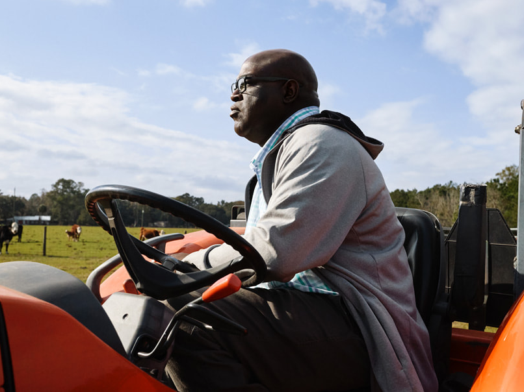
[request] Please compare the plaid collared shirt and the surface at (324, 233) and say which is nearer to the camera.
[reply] the surface at (324, 233)
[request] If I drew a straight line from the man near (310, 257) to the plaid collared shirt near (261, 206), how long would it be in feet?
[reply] 1.2 feet
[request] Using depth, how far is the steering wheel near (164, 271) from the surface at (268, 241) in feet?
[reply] 0.8 feet
